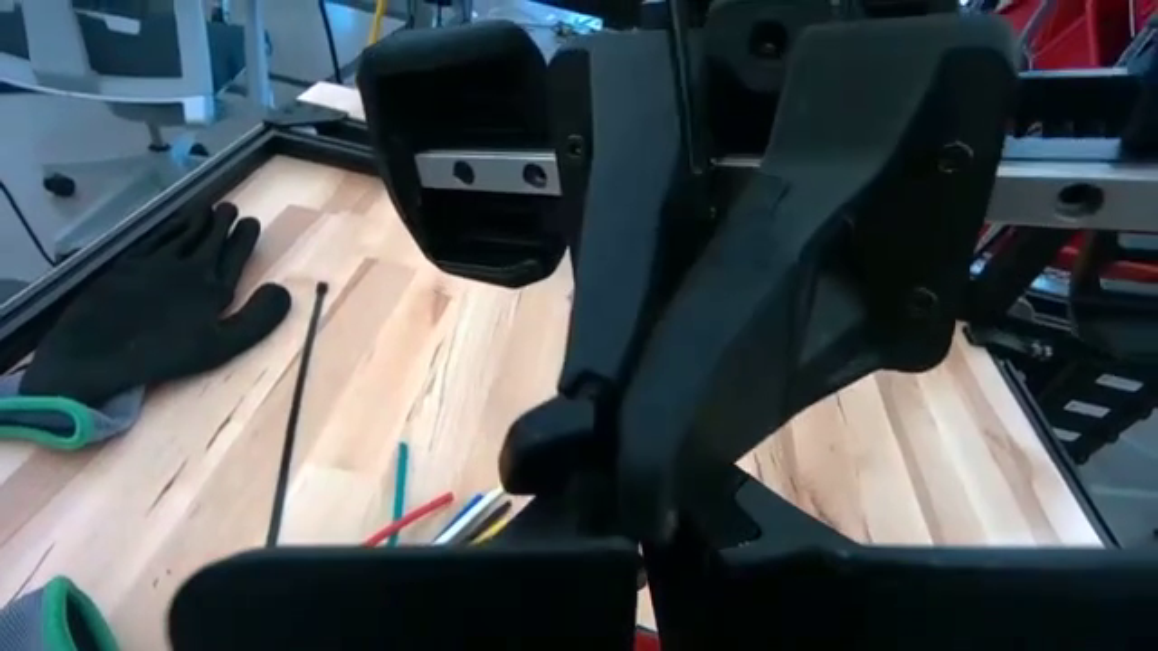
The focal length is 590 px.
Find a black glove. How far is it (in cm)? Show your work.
Pixel: (163, 317)
Endpoints: (54, 395), (248, 259)
Size in pixels = √((248 - 54)² + (395 - 259)²) = 237 px
Actual size ≈ 15.0 cm
Depth = focal length · actual size / size in pixels = 590 · 15.0 / 237 = 37.3 cm
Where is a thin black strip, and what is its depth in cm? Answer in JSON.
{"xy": [295, 407], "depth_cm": 36.1}
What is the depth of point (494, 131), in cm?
14.2
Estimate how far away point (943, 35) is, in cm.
8.2
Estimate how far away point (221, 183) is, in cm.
49.7
